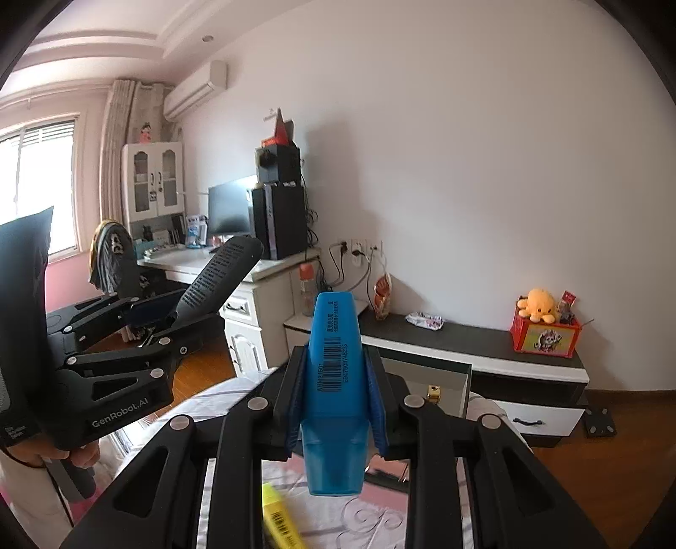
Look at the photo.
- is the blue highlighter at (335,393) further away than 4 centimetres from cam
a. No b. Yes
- b.
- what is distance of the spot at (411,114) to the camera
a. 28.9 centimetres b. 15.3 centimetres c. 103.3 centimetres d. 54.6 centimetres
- c.
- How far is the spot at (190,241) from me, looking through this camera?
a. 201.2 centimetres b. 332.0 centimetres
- a.
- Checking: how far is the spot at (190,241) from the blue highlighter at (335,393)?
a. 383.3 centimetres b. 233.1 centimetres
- b.
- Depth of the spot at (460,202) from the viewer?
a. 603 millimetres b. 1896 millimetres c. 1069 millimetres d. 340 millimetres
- c.
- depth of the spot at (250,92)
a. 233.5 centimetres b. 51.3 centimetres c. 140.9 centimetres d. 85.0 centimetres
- c.
